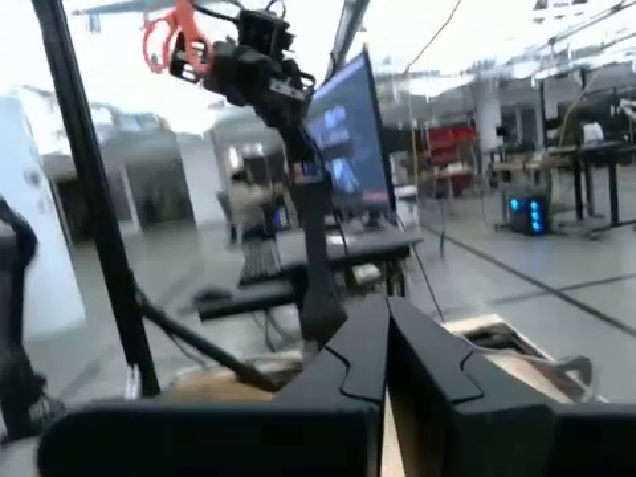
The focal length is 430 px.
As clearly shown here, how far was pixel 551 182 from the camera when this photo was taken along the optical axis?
208.44 inches

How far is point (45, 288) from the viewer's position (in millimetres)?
3563

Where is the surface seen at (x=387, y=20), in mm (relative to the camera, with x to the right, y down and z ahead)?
(799, -2484, 4874)

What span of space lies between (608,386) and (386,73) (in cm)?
405.5

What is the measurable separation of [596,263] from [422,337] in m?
4.05

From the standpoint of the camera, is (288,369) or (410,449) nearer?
(410,449)

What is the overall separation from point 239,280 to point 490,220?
4.65 metres

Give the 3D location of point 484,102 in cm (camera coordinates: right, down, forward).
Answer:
(205.4, -167.4, 519.3)

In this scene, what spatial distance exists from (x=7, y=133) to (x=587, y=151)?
18.031ft

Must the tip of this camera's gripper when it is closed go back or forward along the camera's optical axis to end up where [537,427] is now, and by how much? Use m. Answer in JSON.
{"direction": "back", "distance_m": 0.072}

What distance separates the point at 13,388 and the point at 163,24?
712 millimetres

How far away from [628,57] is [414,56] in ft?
8.62

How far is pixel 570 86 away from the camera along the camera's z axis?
5126mm

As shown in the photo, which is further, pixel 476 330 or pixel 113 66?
pixel 113 66

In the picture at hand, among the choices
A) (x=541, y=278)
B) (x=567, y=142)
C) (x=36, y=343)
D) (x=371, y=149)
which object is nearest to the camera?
(x=371, y=149)

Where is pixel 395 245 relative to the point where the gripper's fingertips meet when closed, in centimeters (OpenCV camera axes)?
(23.4, 0.4, 127.2)

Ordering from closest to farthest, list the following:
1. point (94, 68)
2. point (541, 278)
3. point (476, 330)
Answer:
point (476, 330) → point (541, 278) → point (94, 68)

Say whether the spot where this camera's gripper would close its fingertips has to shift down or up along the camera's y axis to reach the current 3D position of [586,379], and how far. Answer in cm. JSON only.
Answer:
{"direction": "down", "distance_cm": 21.4}

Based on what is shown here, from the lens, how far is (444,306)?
10.152 ft

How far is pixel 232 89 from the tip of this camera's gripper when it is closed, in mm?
460

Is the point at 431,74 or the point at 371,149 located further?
the point at 431,74

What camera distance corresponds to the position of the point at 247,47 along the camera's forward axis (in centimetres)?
53.5

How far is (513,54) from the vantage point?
5091 mm

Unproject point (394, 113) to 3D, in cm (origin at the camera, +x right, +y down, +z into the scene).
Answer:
(91.0, -148.3, 507.7)

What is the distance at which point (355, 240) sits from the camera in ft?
4.94

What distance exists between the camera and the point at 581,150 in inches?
185.87

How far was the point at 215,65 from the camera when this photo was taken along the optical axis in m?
0.49
